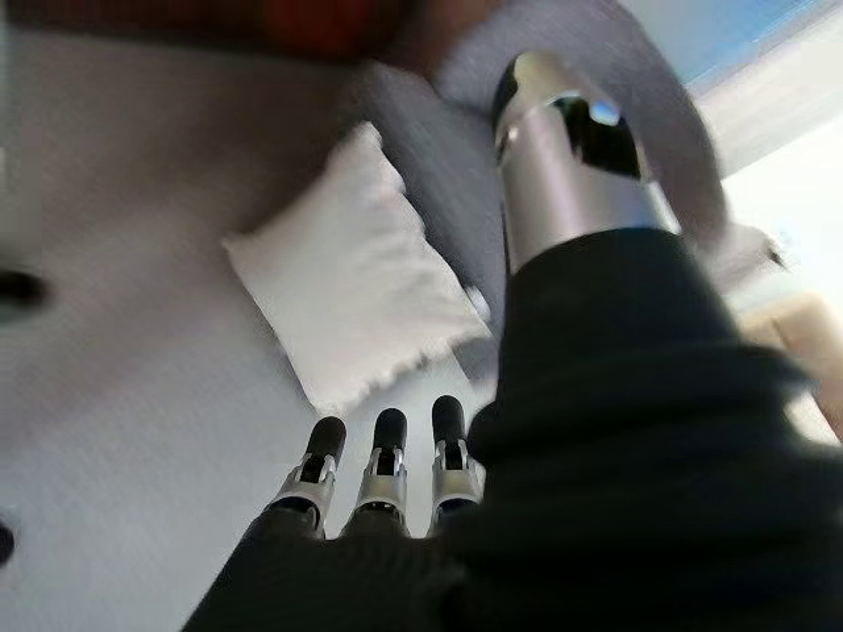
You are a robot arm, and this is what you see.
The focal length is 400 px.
Question: check: width of the fabric located at (x=361, y=302) < 19 cm?
A. No B. Yes
Answer: A. No

Question: Let me know the depth of the fabric located at (x=361, y=302).
A. 31.2 cm B. 64.4 cm
Answer: B. 64.4 cm

